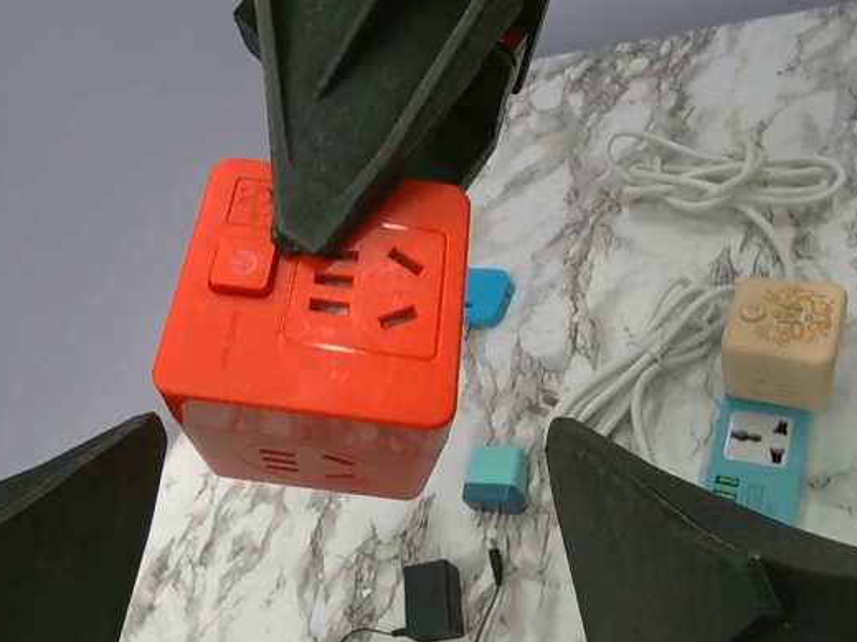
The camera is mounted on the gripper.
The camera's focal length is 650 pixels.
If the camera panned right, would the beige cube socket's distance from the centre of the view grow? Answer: no
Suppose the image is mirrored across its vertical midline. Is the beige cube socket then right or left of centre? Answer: left
